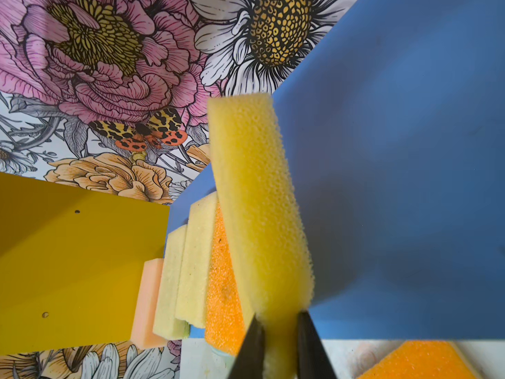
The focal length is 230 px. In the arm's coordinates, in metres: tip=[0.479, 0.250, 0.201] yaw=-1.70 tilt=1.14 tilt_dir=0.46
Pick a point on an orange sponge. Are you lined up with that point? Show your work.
Orange sponge: pixel (226, 328)
Spot straight below the gripper: (344, 316)
Error right in the picture ≈ -0.089 m
Error up in the picture ≈ -0.012 m
Picture right, in the arm's axes = (cos(yaw), sin(yaw)) = (cos(-1.70), sin(-1.70)) = (-0.129, -0.992)
Picture up, in the arm's axes = (-sin(yaw), cos(yaw)) = (0.992, -0.129)
Move = error right × picture right + error up × picture up = -0.089 × (-0.129, -0.992) + (-0.012) × (0.992, -0.129) = (0.000, 0.090) m
Goal = tip + move = (0.479, 0.250) + (0.000, 0.090) = (0.479, 0.340) m
Length of the move = √(0.000² + 0.090²) = 0.090 m
Lined up (within 0.02 m)? 0.090 ≥ 0.02, so no
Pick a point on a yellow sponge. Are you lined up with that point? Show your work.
Yellow sponge: pixel (271, 265)
Spot straight below the gripper: (344, 316)
Error right in the picture ≈ 0.013 m, after correcting for the viewing angle (in raw pixels, the point is left of the landing spot)
Error up in the picture ≈ 0.019 m
Picture right, in the arm's axes = (cos(yaw), sin(yaw)) = (cos(-1.70), sin(-1.70)) = (-0.129, -0.992)
Picture up, in the arm's axes = (-sin(yaw), cos(yaw)) = (0.992, -0.129)
Move = error right × picture right + error up × picture up = 0.013 × (-0.129, -0.992) + 0.019 × (0.992, -0.129) = (0.017, -0.015) m
Goal = tip + move = (0.479, 0.250) + (0.017, -0.015) = (0.496, 0.235) m
Length of the move = √(0.017² + (-0.015)²) = 0.023 m
Lined up (within 0.02 m)? 0.023 ≥ 0.02, so no
